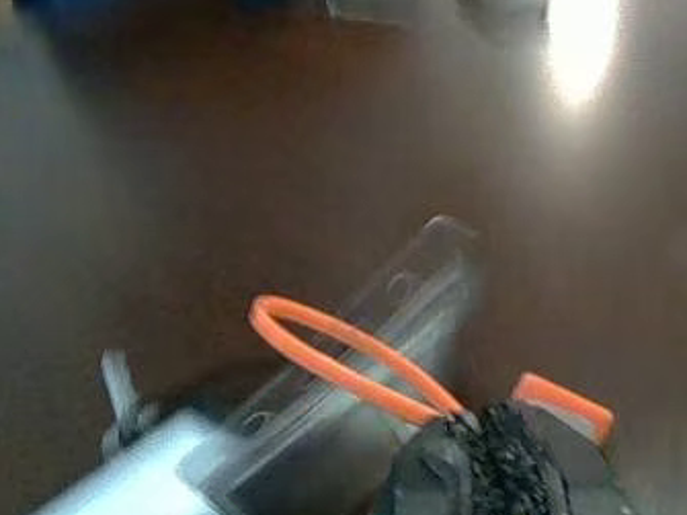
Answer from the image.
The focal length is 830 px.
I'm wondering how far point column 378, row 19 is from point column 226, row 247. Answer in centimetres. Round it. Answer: About 23 centimetres apart.
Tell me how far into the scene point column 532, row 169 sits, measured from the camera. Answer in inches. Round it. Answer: It's 13 inches away.
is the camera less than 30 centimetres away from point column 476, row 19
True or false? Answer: False
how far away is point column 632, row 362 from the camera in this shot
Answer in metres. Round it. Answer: The depth is 0.24 metres.
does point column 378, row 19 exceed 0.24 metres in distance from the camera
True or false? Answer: True
